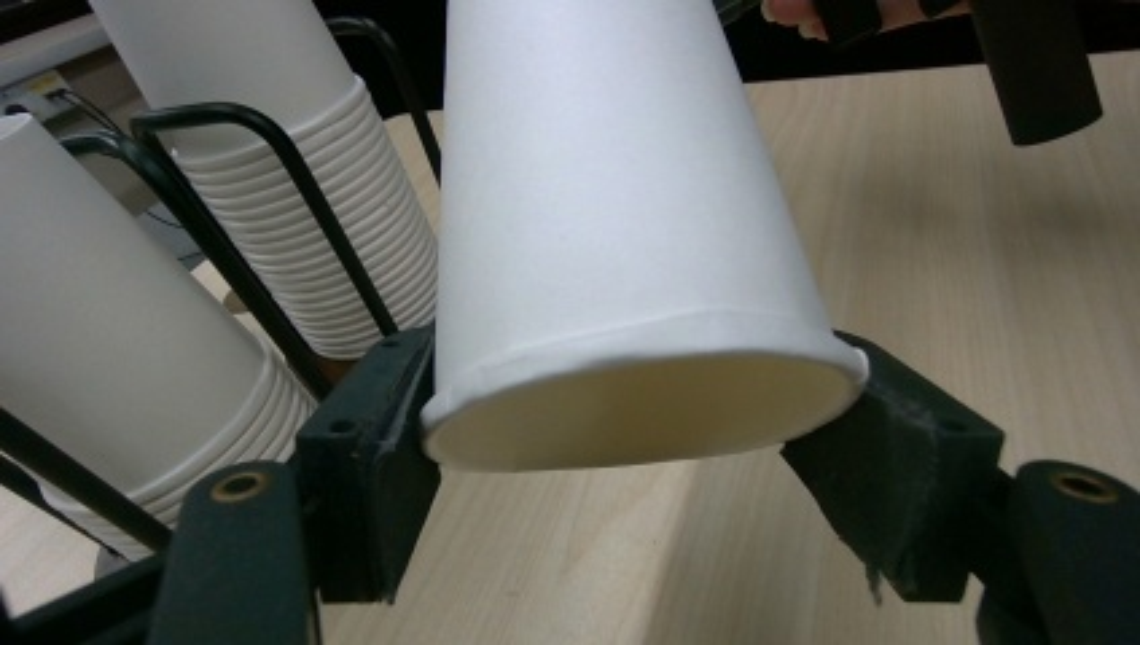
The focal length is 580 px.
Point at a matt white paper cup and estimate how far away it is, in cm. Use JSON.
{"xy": [638, 348], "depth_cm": 5.5}
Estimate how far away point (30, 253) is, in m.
0.135
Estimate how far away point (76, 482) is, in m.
0.138
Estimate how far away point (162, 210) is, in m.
1.396
